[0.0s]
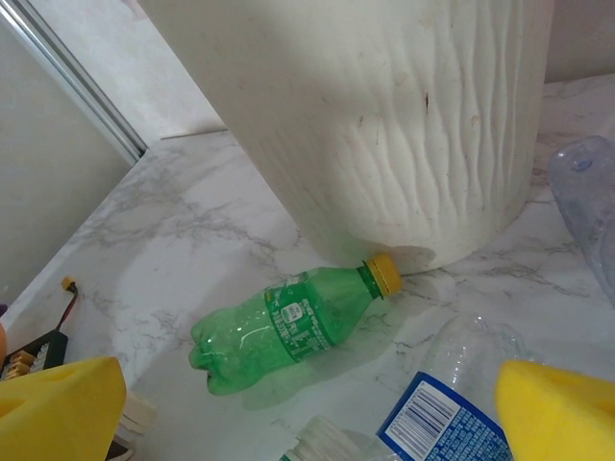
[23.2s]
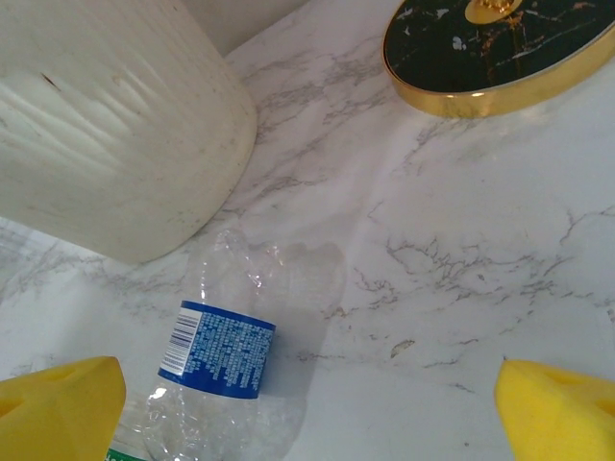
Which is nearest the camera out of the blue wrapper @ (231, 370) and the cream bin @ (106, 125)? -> The blue wrapper.
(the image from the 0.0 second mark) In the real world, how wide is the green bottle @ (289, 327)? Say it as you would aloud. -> Five centimetres.
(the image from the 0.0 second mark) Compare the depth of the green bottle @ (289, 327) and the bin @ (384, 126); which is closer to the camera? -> The bin.
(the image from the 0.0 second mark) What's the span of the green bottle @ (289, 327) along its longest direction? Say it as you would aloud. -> Sixteen centimetres.
